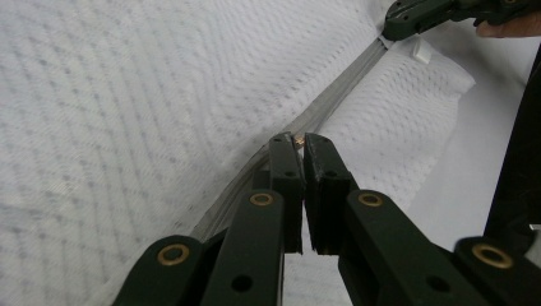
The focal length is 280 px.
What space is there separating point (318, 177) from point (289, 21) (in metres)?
0.121

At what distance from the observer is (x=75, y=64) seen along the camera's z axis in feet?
0.346

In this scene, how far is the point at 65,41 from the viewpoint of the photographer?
0.345 feet

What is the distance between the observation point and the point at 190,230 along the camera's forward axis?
11.3 centimetres

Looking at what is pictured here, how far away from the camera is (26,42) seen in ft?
0.325

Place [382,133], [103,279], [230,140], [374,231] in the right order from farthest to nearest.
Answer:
[382,133]
[230,140]
[103,279]
[374,231]

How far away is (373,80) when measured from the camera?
174 mm

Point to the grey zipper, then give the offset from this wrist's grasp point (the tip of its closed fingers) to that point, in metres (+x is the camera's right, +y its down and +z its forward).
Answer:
(338, 96), offset (0.031, -0.036, 0.056)

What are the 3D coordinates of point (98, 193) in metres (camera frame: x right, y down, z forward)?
(-0.062, 0.015, 0.100)

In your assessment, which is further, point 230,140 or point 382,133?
point 382,133

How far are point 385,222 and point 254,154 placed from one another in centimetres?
6.9

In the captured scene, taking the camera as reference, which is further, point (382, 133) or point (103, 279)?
point (382, 133)

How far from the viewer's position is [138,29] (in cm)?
11.9

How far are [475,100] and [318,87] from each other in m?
0.178

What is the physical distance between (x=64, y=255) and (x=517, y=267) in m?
0.124

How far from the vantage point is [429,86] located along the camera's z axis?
18.8 cm

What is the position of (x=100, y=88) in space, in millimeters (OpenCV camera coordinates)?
(-67, -25, 108)

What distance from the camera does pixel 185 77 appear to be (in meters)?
0.125
